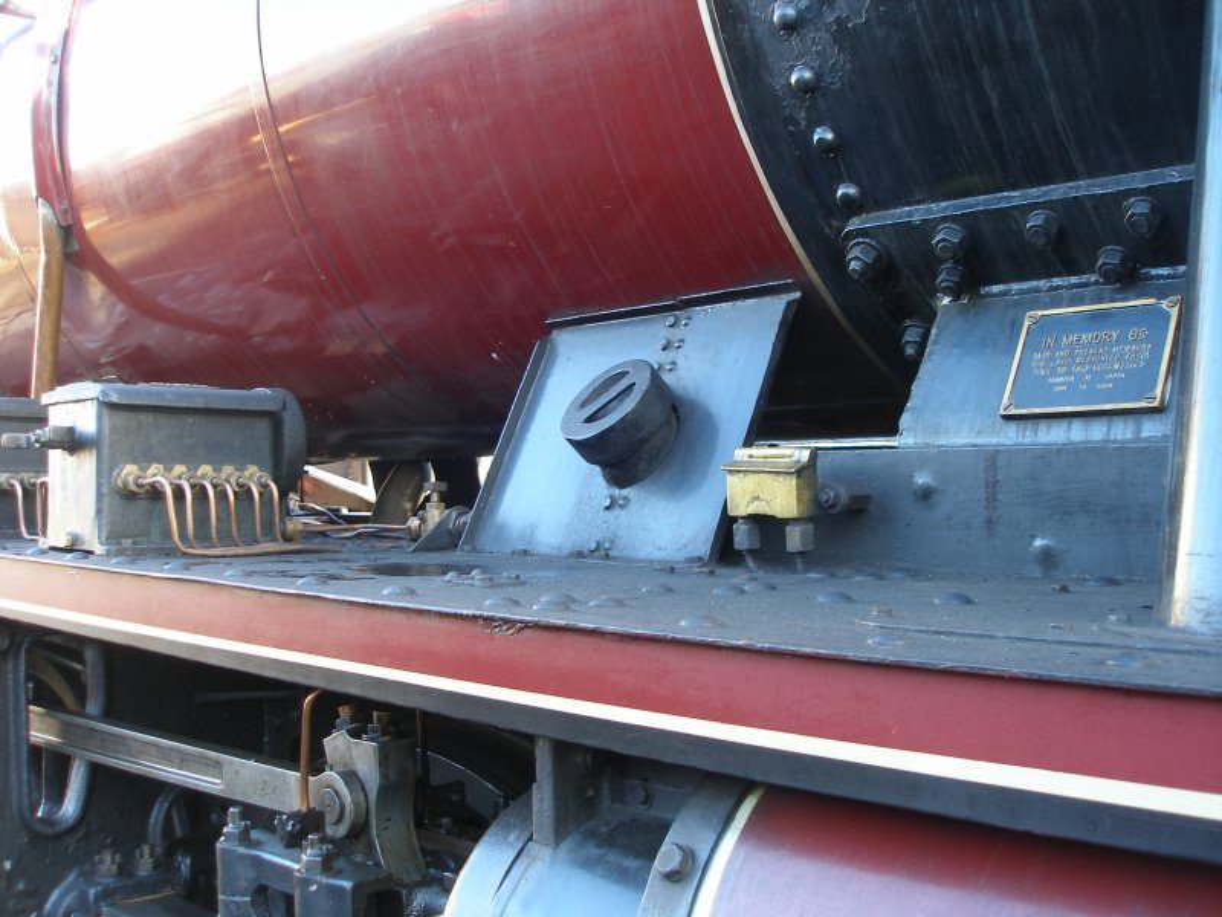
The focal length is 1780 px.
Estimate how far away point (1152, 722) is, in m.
1.902
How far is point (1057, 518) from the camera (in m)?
2.608
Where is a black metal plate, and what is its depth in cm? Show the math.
Pixel: (683, 480)
Edge pixels: (475, 550), (793, 291)
Span in pixels = √((793 - 475)² + (550 - 291)²) = 410 px
Actual span ≈ 72.2 cm
Distance = focal length · actual span / span in pixels = 1780 · 72.2 / 410 = 313.5 cm
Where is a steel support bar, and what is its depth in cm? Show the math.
Pixel: (167, 760)
Edge pixels: (29, 723), (298, 793)
Span in pixels = √((298 - 29)² + (793 - 723)²) = 278 px
Actual span ≈ 51.1 cm
Distance = focal length · actual span / span in pixels = 1780 · 51.1 / 278 = 327.2 cm
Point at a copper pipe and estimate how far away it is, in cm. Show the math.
Pixel: (48, 301)
Edge pixels: (42, 396), (51, 207)
Span in pixels = √((51 - 42)² + (396 - 207)²) = 189 px
Actual span ≈ 45.6 cm
Distance = focal length · actual span / span in pixels = 1780 · 45.6 / 189 = 429.5 cm
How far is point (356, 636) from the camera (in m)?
2.536
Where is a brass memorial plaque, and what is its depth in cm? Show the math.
Pixel: (1092, 359)
Edge pixels: (1005, 385), (1173, 335)
Span in pixels = √((1173 - 1005)² + (385 - 335)²) = 175 px
Actual span ≈ 26.6 cm
Distance = focal length · actual span / span in pixels = 1780 · 26.6 / 175 = 270.6 cm
